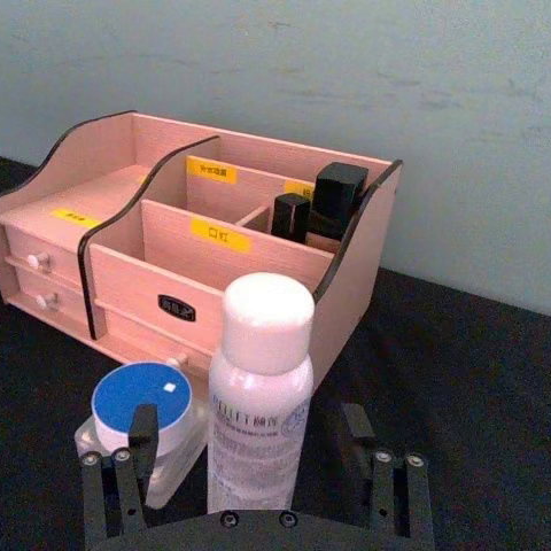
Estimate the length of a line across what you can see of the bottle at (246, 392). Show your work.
Actual span ≈ 4.0 cm
Opposite edges: (209, 392), (310, 394)
Span in pixels = √((310 − 209)² + (394 − 392)²) = 101 px
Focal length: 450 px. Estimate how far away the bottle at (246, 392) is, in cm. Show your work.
Depth = focal length × actual span ÷ span in pixels = 450 × 4.0 ÷ 101 = 17.8 cm
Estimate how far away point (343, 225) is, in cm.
29.1
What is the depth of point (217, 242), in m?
0.325
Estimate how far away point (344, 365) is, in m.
0.350
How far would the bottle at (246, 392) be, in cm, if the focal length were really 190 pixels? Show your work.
Depth = focal length × actual span ÷ span in pixels = 190 × 4.0 ÷ 101 = 7.5 cm
